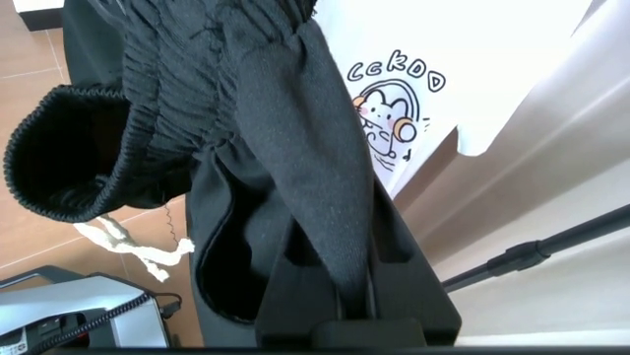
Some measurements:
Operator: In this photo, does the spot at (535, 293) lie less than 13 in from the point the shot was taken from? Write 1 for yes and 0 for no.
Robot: 0
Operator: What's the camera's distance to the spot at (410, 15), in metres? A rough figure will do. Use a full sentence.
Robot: Seen from the camera, the spot at (410, 15) lies at a depth of 0.46 m.
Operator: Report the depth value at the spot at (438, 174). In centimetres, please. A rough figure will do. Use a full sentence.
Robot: The camera is separated from the spot at (438, 174) by 77 cm.
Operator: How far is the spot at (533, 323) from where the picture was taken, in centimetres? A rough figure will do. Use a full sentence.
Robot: From where the picture was taken, the spot at (533, 323) is about 70 cm away.
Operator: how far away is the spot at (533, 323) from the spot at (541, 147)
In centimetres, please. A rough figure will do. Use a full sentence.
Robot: The actual distance between the spot at (541, 147) and the spot at (533, 323) is close to 40 cm.
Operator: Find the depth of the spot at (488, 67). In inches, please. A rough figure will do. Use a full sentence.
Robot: The spot at (488, 67) appears at a camera distance of 19 in.
